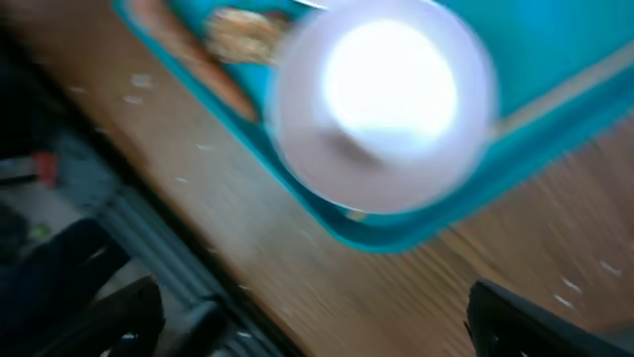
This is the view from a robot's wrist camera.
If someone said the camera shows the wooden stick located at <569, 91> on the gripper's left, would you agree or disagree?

Disagree

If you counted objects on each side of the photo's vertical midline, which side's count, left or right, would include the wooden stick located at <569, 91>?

Right

